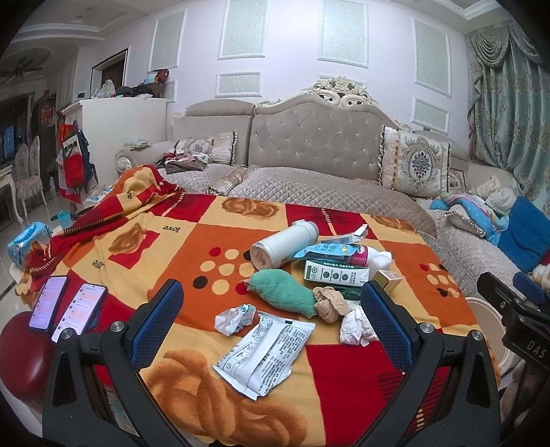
How far back from the lens is the white bottle located at <283, 244>? Answer: around 0.41 m
Find the distance between the green-and-white carton located at <335, 274> and the camera. Answer: around 0.35 m
The teal cloth located at <285, 291> — depth? Answer: around 0.32 m
what is distance of the flat white wrapper located at <266, 351> to the camera Answer: around 0.23 m
